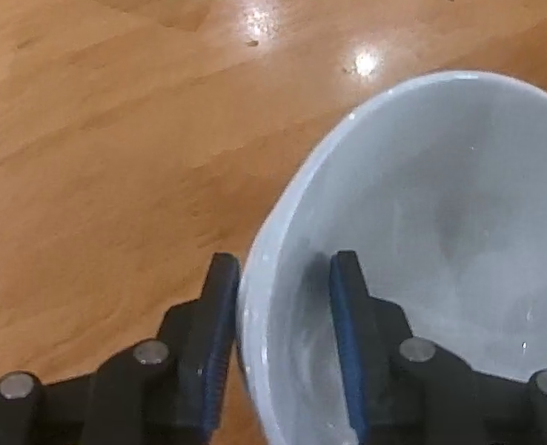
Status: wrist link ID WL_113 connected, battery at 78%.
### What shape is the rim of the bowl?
The rim of the bowl is curved and rounded.

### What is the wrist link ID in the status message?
The wrist link ID is WL_113.

### distance camera the spot @ (30, 91)
Close to 18 cm.

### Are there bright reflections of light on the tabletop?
Yes, there are bright reflections near the top of the photo.

### The white bowl @ (474, 195) or the spot at (110, 55), which one's closer?
The white bowl @ (474, 195) is closest.

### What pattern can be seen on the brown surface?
It has a wood grain pattern with darker streaks.

### How much is the distance from the spot at (222, 111) to the white bowl @ (474, 195)?
About 11 cm.

